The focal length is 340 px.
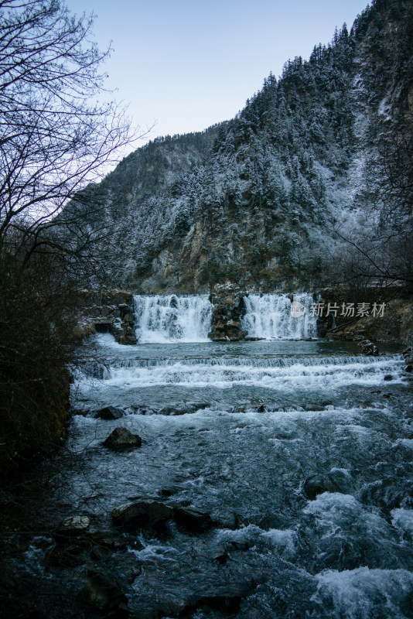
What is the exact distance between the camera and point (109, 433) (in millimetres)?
7578

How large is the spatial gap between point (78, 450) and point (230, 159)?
6148 centimetres

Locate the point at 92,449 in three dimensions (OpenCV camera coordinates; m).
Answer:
(-2.22, 2.74, 6.60)

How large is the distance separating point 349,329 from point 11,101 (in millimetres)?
25644

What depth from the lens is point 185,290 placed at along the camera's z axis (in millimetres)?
52500

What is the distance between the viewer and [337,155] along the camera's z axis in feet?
213

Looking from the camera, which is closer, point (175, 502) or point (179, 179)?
point (175, 502)

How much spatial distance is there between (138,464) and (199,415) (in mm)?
3275

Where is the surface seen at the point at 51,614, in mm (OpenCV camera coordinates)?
(-1262, 2484, 2758)

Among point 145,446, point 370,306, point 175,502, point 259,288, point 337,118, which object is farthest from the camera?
point 337,118

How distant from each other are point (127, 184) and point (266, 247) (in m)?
44.6

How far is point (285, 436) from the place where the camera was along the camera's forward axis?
7.58 meters

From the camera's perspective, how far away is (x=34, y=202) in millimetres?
4121

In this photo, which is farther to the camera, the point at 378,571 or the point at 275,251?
the point at 275,251

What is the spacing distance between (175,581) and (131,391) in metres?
8.57

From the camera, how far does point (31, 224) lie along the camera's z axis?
497 cm

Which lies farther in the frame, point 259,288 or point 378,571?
point 259,288

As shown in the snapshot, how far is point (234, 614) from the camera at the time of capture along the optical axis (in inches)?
122

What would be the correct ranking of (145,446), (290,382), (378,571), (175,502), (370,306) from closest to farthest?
(378,571) → (175,502) → (145,446) → (290,382) → (370,306)

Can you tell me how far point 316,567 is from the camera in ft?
12.3

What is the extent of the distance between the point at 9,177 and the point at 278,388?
33.9 feet

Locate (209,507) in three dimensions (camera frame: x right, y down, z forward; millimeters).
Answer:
(38, 2816, 4809)

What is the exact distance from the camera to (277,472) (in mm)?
5930
